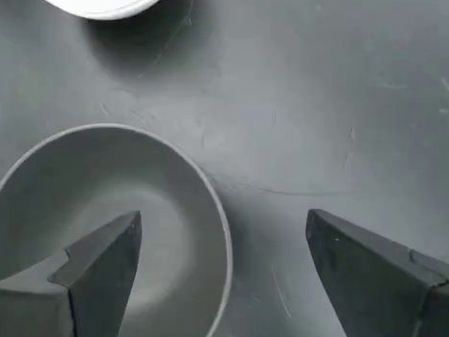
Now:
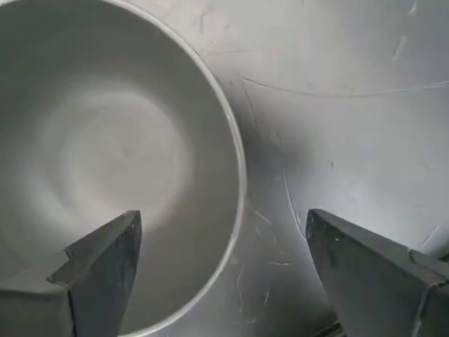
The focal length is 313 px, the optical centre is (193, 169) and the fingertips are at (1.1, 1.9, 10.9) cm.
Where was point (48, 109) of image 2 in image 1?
[81, 203]
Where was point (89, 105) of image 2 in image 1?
[112, 200]
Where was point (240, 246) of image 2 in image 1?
[231, 316]
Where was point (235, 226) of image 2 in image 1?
[225, 291]
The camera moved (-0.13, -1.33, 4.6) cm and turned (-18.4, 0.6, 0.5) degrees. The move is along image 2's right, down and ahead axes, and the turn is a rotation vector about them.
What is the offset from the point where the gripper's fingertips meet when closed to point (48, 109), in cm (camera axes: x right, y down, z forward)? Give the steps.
Match in image 1: (81, 203)
Lens distortion: small
Without the rotation = (81, 203) rotated by (18.4, -0.6, -0.5) degrees = (75, 102)
Parallax in x = 75 - 48 = 27 px
Pixels from centre = 75 - 193 = -118 px
Depth = (focal length * move right - pixels from centre * move ahead) / parallax = (313 * (-0.13) - (-118) * 4.6) / 27 = (-40.69 - (-542.8)) / 27 = 502.11 / 27 = 18.6 cm
Right of the camera = (x - centre x) * depth / focal length = (48 - 193) * 18.6 / 313 = -8.6 cm
Down from the camera = (y - centre y) * depth / focal length = (109 - 169) * 18.6 / 313 = -3.6 cm
From the fingertips = (right, down, depth) - fingertips = (-8.6, -3.6, 18.6) - (1.1, 1.9, 10.9) = (-9.7, -5.5, 7.7) cm
Is that point where the fingertips would close? no
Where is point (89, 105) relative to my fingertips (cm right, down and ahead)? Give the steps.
Match in image 1: (112, 200)
Lens distortion: small
Without the rotation = (112, 200) rotated by (18.4, -0.6, -0.5) degrees = (107, 99)
Parallax in x = 107 - 89 = 18 px
Pixels from centre = 107 - 193 = -86 px
Depth = (focal length * move right - pixels from centre * move ahead) / parallax = (313 * (-0.13) - (-86) * 4.6) / 18 = (-40.69 - (-395.6)) / 18 = 354.91 / 18 = 19.7 cm
Right of the camera = (x - centre x) * depth / focal length = (89 - 193) * 19.7 / 313 = -6.5 cm
Down from the camera = (y - centre y) * depth / focal length = (105 - 169) * 19.7 / 313 = -4.0 cm
From the fingertips = (right, down, depth) - fingertips = (-6.5, -4.0, 19.7) - (1.1, 1.9, 10.9) = (-7.6, -5.9, 8.8) cm
Is that point where the fingertips would close? no
